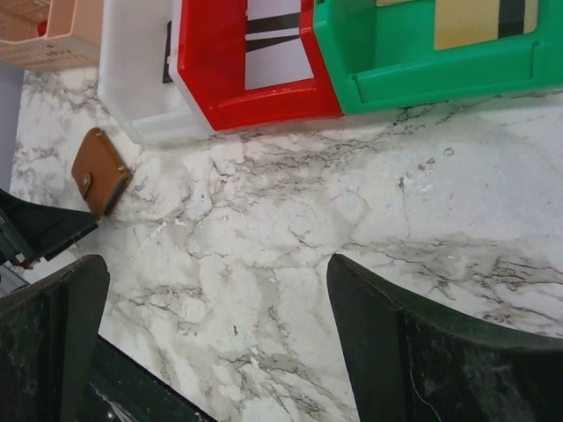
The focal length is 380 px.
Query: If the green bin at pixel <389, 69> were dragged vertically to the bottom of the photo, would the bottom-right quarter contain it?
Result: Yes.
Query: If a marble started at the green bin at pixel <389, 69> and rolled straight toward the left edge of the photo, would it cross the photo's centre line?
Result: Yes.
